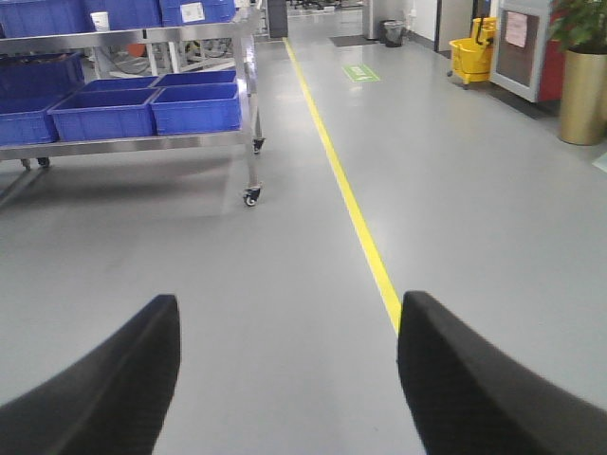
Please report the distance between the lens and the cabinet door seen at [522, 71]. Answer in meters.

~3.327 meters

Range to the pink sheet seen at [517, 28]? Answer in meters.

~3.317 meters

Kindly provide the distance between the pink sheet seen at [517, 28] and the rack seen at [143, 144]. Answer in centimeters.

~271.0 centimeters

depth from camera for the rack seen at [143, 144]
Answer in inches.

~86.0 inches

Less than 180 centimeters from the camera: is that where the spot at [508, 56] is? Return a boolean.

false

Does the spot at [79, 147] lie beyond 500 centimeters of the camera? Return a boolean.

false

